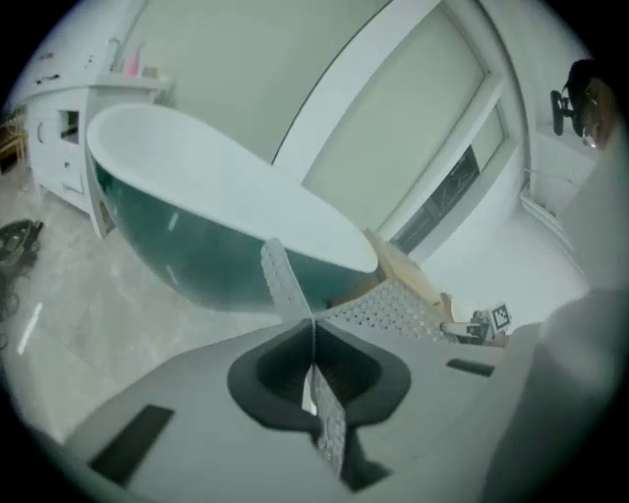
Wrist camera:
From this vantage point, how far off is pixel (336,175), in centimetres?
100.1 centimetres
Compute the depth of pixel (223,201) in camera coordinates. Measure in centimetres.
32.3 centimetres
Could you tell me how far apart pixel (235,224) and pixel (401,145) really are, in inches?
49.7 inches
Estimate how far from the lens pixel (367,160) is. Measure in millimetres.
957 millimetres
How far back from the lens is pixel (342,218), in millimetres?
945 millimetres
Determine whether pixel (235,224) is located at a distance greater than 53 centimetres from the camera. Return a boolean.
false
